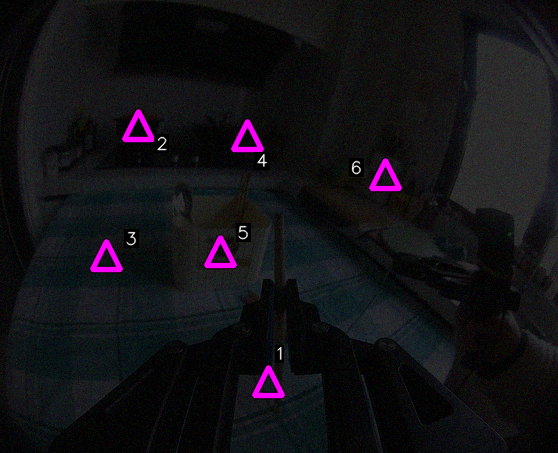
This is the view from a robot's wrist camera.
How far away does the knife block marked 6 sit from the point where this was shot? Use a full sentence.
The range from the camera to the knife block marked 6 is 95.1 cm.
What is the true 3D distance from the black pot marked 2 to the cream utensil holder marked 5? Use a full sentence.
From the black pot marked 2 to the cream utensil holder marked 5 it is 77.0 cm.
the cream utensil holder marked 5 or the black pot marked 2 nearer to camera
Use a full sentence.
Of the black pot marked 2 and the cream utensil holder marked 5, the one nearer the lens is the cream utensil holder.
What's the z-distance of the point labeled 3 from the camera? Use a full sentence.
From where the picture was taken, the point labeled 3 is about 34.3 cm away.
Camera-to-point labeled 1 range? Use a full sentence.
The camera is separated from the point labeled 1 by 23.7 cm.
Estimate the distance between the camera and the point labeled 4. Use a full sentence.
In this image, the depth of the point labeled 4 is roughly 96.1 cm.
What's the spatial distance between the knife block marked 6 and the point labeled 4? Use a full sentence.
The vector from the knife block marked 6 to the point labeled 4 has a length of 70.9 cm.
